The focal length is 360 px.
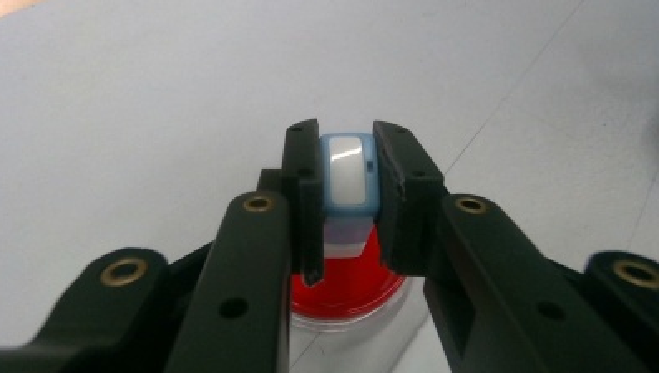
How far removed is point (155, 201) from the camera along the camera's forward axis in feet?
0.562

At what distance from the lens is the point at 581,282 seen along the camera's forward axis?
0.067m

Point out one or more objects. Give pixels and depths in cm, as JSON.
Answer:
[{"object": "round red dish", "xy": [342, 289], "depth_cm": 14.4}]

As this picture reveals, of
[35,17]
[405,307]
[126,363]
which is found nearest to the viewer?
[126,363]

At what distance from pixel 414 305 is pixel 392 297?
0.015 m

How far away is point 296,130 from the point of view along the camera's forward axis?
0.112 m

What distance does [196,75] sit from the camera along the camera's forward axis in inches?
8.71

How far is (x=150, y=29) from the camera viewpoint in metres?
0.243

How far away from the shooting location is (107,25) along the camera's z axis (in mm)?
241

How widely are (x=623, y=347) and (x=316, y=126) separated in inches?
3.47

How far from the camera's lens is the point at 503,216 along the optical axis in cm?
7.6

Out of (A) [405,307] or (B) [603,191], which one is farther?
(B) [603,191]

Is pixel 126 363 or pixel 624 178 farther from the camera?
pixel 624 178

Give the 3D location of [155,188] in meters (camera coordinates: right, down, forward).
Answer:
(-0.087, 0.001, 0.176)

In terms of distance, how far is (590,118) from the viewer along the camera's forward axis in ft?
0.756

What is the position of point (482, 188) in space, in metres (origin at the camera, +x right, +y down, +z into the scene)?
(0.081, 0.001, 0.193)

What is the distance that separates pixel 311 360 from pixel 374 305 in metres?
0.033

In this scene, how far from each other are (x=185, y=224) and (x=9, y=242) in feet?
0.249
